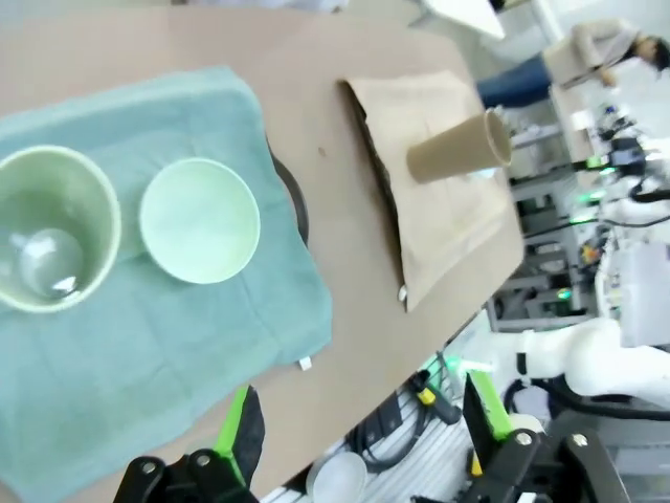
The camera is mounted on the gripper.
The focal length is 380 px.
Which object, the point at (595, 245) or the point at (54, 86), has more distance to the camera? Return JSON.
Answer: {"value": "point at (595, 245)"}
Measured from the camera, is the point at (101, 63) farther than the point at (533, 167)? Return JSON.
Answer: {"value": false}
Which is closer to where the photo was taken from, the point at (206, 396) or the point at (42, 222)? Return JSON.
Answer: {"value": "point at (42, 222)"}
